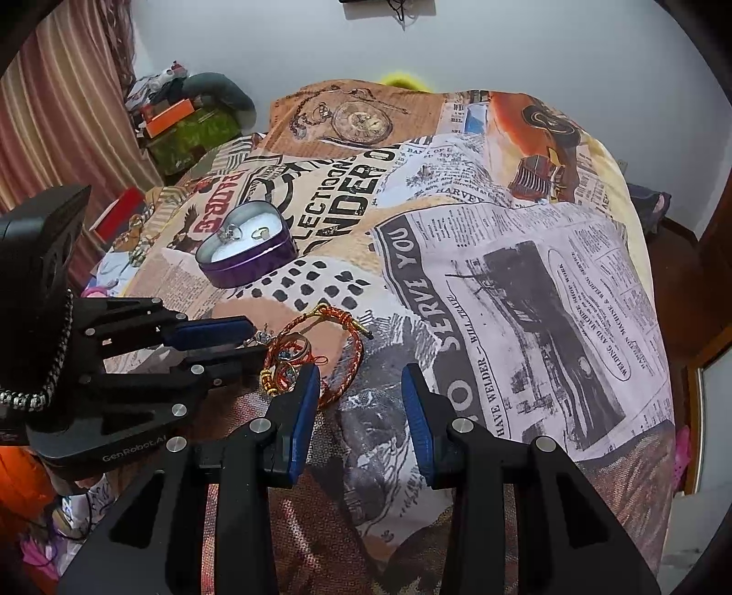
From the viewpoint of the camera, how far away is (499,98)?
506 millimetres

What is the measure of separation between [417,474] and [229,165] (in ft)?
3.65

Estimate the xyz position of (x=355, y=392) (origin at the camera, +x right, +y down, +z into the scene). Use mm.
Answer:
(-1, 45, 138)

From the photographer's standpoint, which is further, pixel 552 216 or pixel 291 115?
pixel 291 115

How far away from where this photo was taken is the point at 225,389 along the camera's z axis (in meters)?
0.15

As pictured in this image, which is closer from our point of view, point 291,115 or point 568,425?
point 568,425

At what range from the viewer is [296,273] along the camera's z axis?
20.2cm

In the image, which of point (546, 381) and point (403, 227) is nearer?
point (546, 381)

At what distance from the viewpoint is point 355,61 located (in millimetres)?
1002

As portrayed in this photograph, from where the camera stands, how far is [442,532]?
0.09m

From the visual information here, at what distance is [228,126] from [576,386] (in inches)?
75.41

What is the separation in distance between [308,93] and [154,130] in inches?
45.19

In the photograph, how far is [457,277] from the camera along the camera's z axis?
0.20 m

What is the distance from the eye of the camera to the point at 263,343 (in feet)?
0.56

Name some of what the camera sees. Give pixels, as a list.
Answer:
- bracelets (316, 352)
- pale wall (503, 46)

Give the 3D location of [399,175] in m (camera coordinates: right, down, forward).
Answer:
(0.050, -0.148, 0.303)

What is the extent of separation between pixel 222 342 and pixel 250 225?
16.3 cm

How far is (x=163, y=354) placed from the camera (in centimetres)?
17.6
